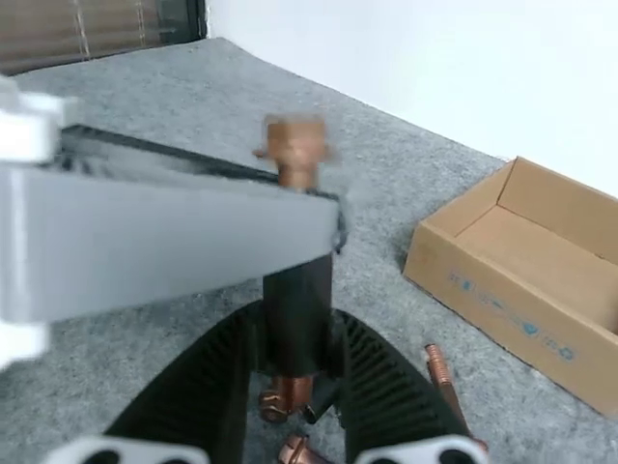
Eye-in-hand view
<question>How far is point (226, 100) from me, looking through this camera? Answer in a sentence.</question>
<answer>The depth is 55.8 centimetres.</answer>
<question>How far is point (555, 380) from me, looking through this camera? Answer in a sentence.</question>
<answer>The depth is 26.0 centimetres.</answer>
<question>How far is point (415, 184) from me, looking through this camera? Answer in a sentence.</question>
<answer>The depth is 43.1 centimetres.</answer>
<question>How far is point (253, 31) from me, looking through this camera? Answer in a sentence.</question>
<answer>The depth is 64.9 centimetres.</answer>
